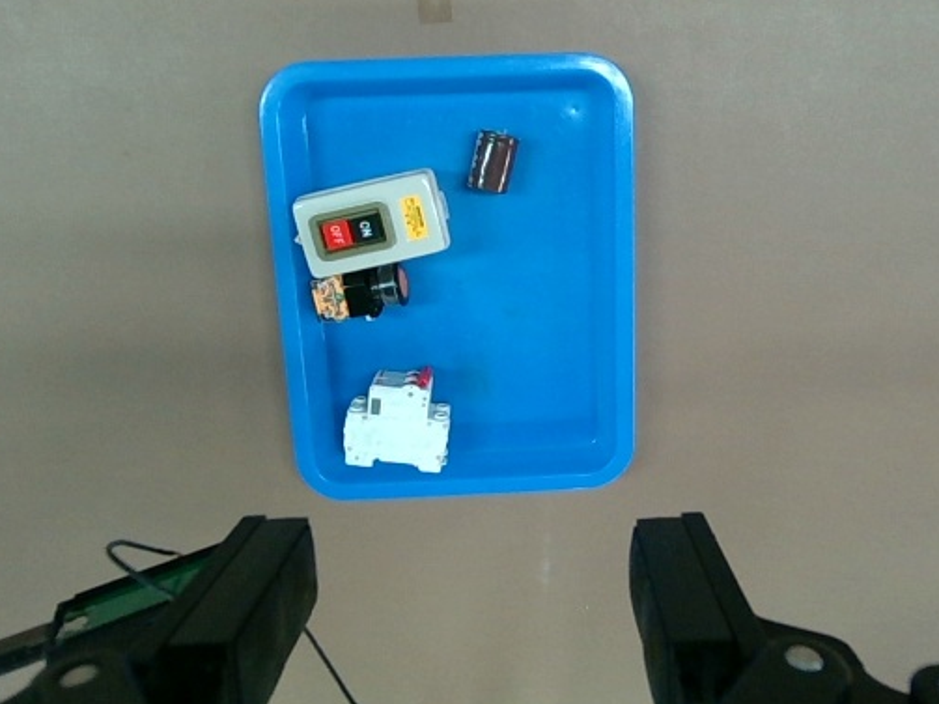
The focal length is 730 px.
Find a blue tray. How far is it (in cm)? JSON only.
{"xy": [450, 64], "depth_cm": 50.1}
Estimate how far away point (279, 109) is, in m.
0.501
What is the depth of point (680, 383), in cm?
58.8
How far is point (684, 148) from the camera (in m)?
0.546
